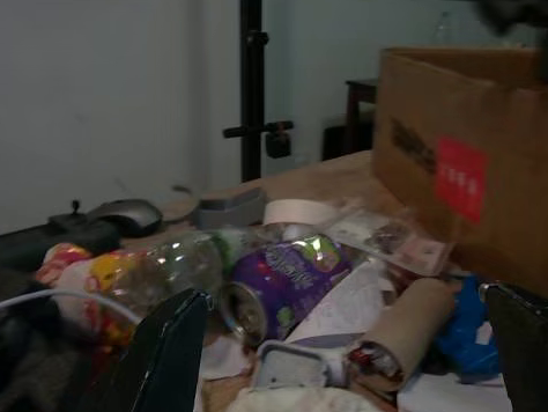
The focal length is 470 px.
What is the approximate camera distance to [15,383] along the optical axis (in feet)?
0.857

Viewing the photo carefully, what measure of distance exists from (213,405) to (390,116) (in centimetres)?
46.1

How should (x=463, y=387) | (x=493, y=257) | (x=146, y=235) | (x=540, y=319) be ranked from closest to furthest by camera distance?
(x=540, y=319)
(x=463, y=387)
(x=493, y=257)
(x=146, y=235)

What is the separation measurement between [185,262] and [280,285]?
7.3 centimetres

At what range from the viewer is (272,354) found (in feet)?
1.017

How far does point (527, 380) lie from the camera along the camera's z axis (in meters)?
0.082

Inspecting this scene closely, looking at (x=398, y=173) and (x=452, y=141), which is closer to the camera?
(x=452, y=141)

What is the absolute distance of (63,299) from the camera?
0.330 m

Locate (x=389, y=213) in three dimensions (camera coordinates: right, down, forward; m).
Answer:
(0.128, 0.008, 0.504)

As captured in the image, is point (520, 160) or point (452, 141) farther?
point (452, 141)

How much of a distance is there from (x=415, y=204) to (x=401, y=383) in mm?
304

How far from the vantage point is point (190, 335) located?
0.302 ft

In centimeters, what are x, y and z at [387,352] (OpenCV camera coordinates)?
(7.2, 9.2, 28.5)

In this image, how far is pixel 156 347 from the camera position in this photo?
78 mm

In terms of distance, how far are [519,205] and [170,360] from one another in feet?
1.157

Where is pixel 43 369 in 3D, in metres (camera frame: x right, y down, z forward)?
(-0.129, 0.092, 0.263)

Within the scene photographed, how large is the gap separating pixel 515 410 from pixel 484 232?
35.2 centimetres

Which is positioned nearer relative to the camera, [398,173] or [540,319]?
[540,319]

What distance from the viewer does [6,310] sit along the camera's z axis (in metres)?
0.270

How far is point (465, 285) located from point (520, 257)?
2.18 inches

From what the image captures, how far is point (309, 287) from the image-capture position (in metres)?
0.356

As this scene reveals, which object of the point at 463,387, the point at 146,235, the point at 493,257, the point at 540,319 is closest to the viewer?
the point at 540,319

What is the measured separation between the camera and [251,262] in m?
0.349
